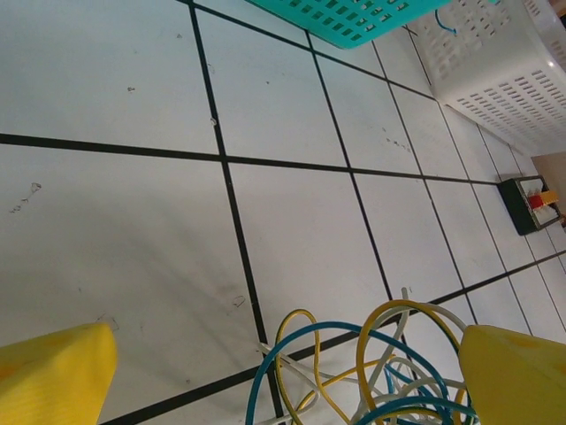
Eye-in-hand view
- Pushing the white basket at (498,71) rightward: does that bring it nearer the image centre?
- No
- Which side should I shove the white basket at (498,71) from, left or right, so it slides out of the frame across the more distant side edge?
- Right
